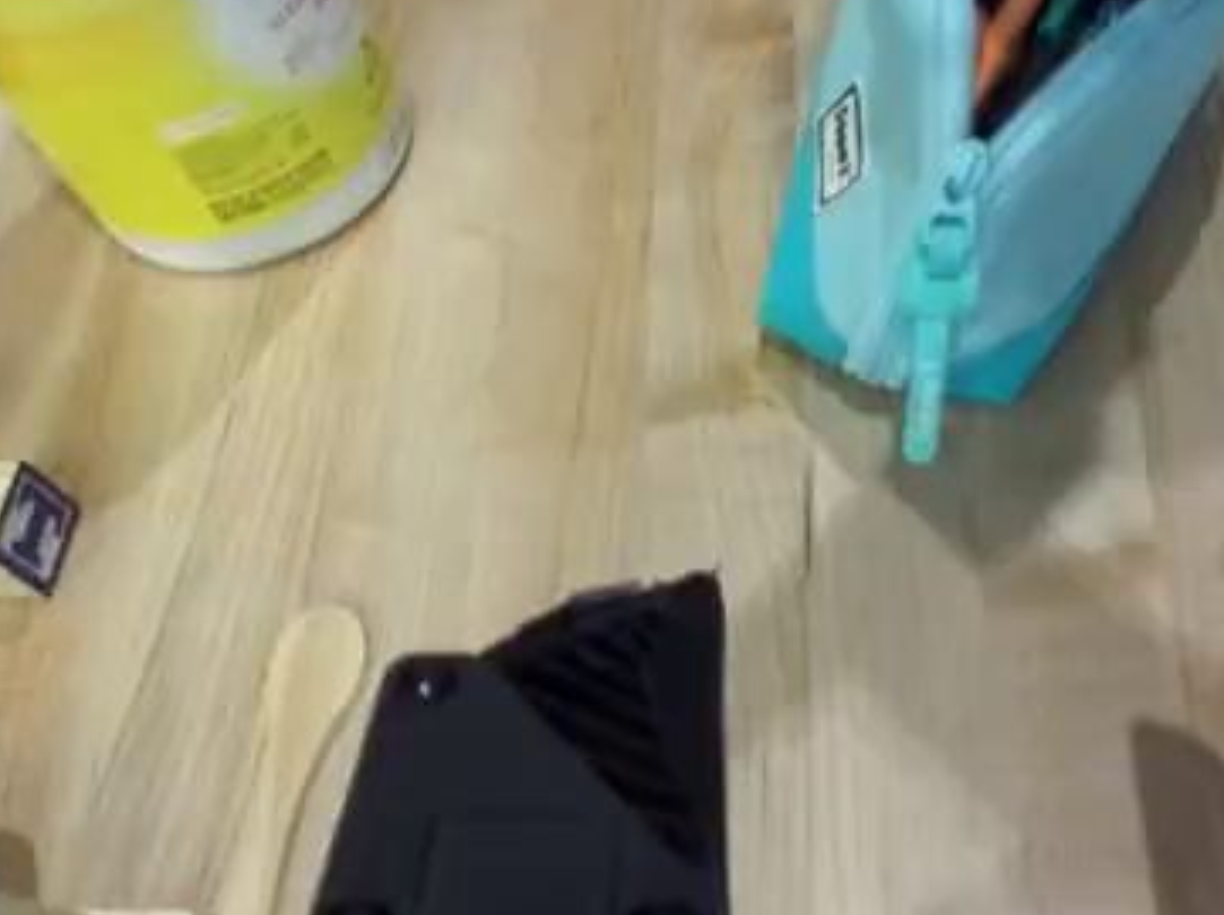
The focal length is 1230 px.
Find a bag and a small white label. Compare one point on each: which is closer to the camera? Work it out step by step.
Bag: at (947, 225), depth ≈ 28.3 cm
Small white label: at (842, 133), depth ≈ 33.2 cm
Comparison: 28.3 < 33.2
Closer: bag
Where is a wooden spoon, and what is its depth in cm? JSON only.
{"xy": [313, 676], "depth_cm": 32.1}
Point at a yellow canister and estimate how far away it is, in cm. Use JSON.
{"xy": [154, 15], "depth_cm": 30.7}
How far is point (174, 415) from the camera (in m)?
0.367
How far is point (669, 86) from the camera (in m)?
0.410
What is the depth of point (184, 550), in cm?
34.5
